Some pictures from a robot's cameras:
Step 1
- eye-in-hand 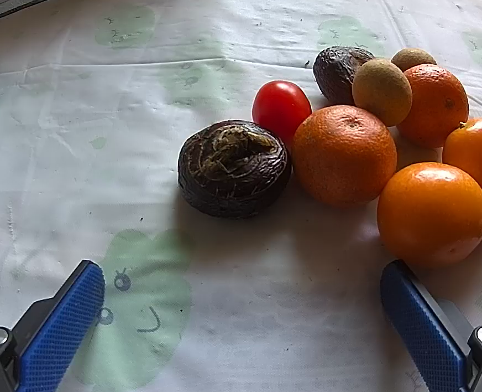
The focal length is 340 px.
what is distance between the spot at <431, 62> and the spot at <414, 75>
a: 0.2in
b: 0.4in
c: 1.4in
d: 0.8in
c: 1.4in
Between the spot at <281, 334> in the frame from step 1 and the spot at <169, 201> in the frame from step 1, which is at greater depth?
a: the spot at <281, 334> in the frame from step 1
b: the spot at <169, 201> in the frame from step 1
b: the spot at <169, 201> in the frame from step 1
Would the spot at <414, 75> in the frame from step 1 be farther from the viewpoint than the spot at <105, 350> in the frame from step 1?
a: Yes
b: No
a: Yes
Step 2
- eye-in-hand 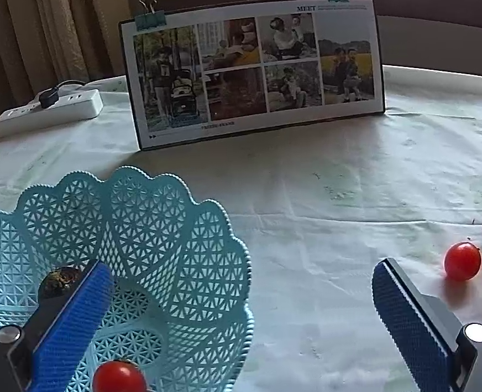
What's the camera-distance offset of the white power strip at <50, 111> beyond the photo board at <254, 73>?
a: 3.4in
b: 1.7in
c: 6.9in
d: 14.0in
a: 3.4in
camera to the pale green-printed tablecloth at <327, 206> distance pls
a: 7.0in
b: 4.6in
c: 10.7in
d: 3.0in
c: 10.7in
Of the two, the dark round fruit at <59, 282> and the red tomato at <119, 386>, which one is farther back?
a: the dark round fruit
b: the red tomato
a: the dark round fruit
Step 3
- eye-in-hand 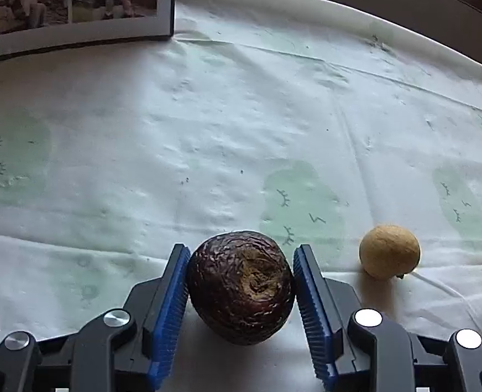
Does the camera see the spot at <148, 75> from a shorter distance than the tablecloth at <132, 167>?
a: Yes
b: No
b: No
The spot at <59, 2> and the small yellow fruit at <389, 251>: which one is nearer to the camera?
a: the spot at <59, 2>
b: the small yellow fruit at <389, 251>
b: the small yellow fruit at <389, 251>
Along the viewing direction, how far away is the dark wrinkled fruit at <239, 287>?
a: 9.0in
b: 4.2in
b: 4.2in
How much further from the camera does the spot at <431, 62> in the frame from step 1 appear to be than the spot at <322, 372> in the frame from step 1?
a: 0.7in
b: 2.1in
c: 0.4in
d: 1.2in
b: 2.1in
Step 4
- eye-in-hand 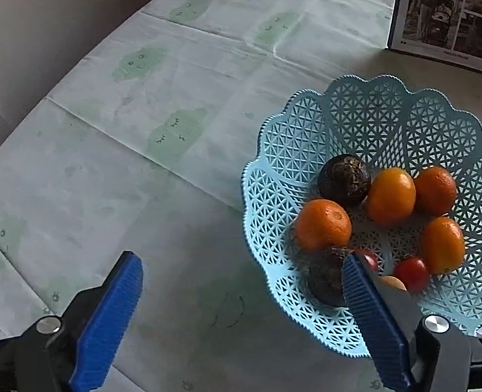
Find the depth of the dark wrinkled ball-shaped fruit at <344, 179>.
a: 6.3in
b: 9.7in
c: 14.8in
b: 9.7in
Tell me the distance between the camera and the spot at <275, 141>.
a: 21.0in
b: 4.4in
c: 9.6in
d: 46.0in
c: 9.6in
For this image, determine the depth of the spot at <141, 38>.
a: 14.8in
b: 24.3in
a: 14.8in
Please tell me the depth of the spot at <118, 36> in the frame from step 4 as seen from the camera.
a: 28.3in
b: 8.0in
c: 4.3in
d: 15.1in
d: 15.1in
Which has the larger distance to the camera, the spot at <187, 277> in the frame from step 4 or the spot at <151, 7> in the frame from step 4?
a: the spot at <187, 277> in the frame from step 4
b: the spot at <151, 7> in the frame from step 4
b: the spot at <151, 7> in the frame from step 4
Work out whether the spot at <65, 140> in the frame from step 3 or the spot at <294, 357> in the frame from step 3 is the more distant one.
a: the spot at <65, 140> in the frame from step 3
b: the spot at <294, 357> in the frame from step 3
a: the spot at <65, 140> in the frame from step 3
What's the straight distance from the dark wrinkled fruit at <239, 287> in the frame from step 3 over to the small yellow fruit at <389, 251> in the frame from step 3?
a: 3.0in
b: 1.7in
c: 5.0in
a: 3.0in
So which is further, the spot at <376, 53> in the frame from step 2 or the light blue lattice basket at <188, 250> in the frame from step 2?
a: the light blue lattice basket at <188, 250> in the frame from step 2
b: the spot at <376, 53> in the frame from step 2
b: the spot at <376, 53> in the frame from step 2
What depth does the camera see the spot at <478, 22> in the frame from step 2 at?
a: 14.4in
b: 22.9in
b: 22.9in
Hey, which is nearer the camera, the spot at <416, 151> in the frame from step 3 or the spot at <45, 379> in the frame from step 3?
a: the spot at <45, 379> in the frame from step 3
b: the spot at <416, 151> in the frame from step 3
a: the spot at <45, 379> in the frame from step 3
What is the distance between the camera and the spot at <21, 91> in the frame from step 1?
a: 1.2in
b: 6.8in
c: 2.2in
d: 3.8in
b: 6.8in
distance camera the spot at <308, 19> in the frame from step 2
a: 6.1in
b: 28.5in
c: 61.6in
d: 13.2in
d: 13.2in
